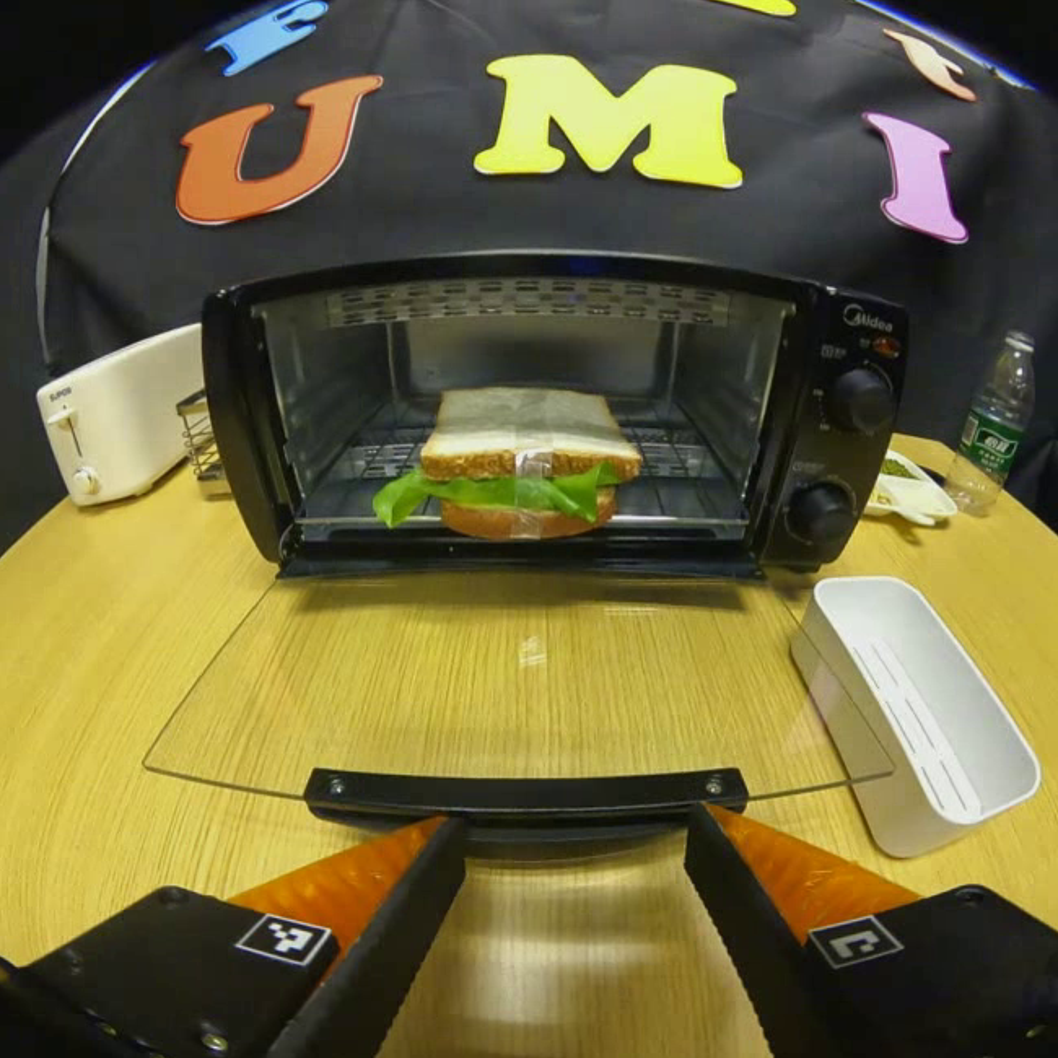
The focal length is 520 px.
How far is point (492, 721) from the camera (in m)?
0.210
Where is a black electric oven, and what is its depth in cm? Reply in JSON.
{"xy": [741, 367], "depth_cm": 24.5}
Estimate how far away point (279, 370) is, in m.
0.199
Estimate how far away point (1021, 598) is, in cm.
29.1
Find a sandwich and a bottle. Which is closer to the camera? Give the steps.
Sandwich: pixel (531, 456), depth ≈ 21.7 cm
Bottle: pixel (1001, 407), depth ≈ 31.6 cm
Depths: 21.7 < 31.6
Answer: sandwich
